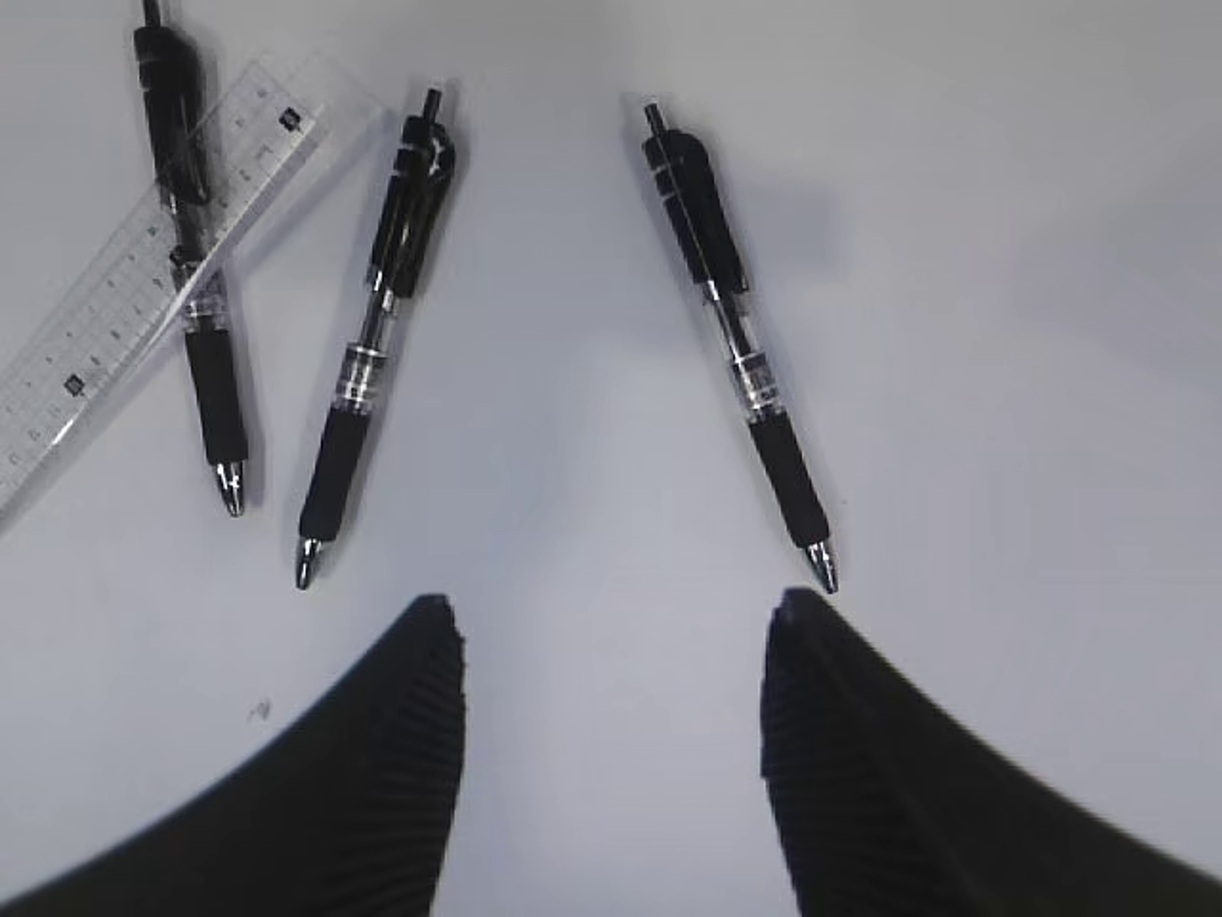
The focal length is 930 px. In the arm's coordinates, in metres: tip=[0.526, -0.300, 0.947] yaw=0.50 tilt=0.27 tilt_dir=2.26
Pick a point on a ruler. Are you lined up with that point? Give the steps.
Ruler: pixel (260, 132)
Going straight down, the gripper lands at: (622, 421)
Error right in the picture: about -0.098 m
Error up in the picture: about 0.081 m
Picture right, in the arm's axes = (cos(yaw), sin(yaw)) = (cos(0.50), sin(0.50)) = (0.878, 0.479)
Picture up, in the arm's axes = (-sin(yaw), cos(yaw)) = (-0.479, 0.878)
Move = error right * picture right + error up * picture up = -0.098 * (0.878, 0.479) + 0.081 * (-0.479, 0.878) = (-0.125, 0.024) m
Target = tip + move = (0.526, -0.300) + (-0.125, 0.024) = (0.401, -0.276) m
Length of the move = sqrt((-0.125)^2 + 0.024^2) = 0.127 m
Lined up (within 0.02 m)? 0.127 >= 0.02, so no
